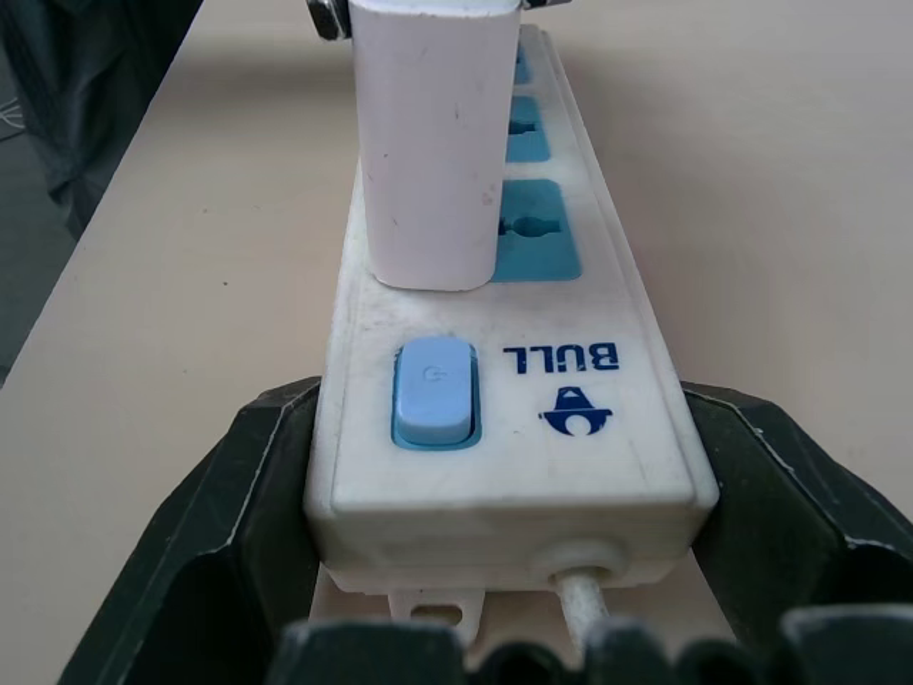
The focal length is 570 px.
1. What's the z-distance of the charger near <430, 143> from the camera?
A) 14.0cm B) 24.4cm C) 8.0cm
C
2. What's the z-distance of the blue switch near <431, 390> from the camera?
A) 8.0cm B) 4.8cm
A
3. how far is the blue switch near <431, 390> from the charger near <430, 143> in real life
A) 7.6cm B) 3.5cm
B
